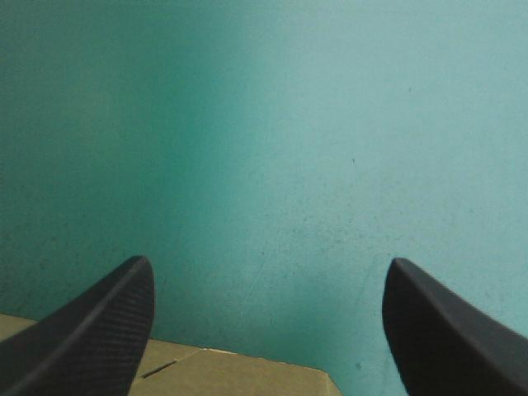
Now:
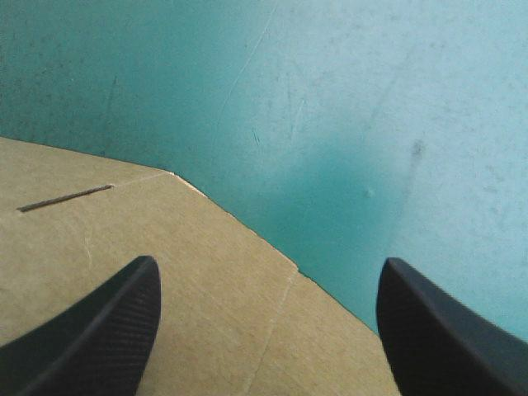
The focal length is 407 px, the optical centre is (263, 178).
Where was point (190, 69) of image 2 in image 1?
[223, 270]
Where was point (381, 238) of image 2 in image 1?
out of view
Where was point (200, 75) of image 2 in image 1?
[231, 274]
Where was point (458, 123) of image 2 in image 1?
hidden
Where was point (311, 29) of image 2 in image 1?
[308, 244]
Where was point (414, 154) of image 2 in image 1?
hidden
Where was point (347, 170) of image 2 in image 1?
[342, 347]
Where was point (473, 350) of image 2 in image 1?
on the gripper
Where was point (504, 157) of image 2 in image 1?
hidden
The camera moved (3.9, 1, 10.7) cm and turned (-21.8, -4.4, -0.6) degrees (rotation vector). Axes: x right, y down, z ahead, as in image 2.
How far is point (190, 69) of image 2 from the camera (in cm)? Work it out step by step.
Same point in image 1: (223, 270)
Lens distortion: small
With the camera's turn undone = (223, 270) rotated by (21.8, 4.4, 0.6) degrees = (255, 113)
Parallax in x = 255 - 190 = 65 px
Pixels from centre = 255 - 263 = -8 px
Depth = (focal length * move right - pixels from centre * move ahead) / parallax = (407 * 3.9 - (-8) * 10.7) / 65 = (1587.3 - (-85.6)) / 65 = 1672.9 / 65 = 25.7 cm
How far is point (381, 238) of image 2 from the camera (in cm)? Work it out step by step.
Same point in image 1: out of view, so can't triangulate
Depth ~ 24.4 cm
